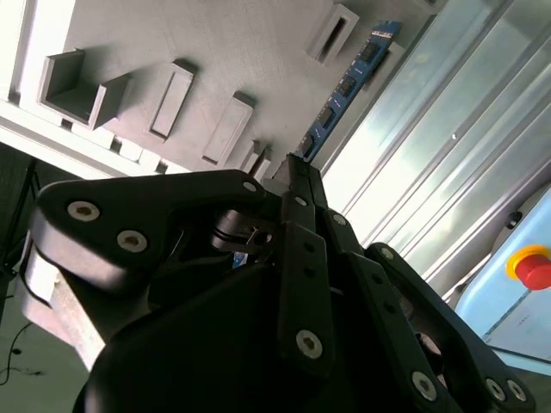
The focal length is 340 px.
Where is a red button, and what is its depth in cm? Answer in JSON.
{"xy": [532, 270], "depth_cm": 27.0}
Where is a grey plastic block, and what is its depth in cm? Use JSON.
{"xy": [331, 30], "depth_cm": 21.3}
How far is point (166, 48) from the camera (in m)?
0.234
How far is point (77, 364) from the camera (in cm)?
148.6
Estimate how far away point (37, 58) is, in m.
0.243
